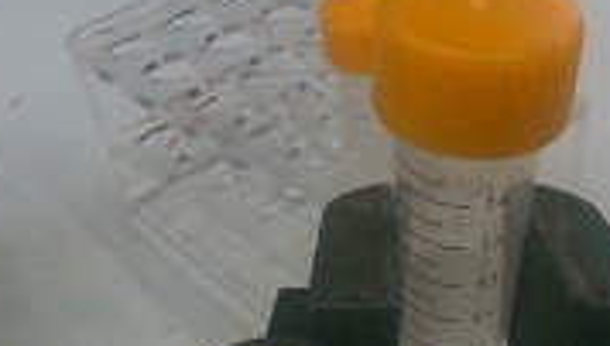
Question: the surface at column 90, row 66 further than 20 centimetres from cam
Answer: Yes

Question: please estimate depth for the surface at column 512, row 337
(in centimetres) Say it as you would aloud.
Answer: Nine centimetres

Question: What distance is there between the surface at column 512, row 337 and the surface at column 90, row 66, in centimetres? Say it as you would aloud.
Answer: Twenty centimetres

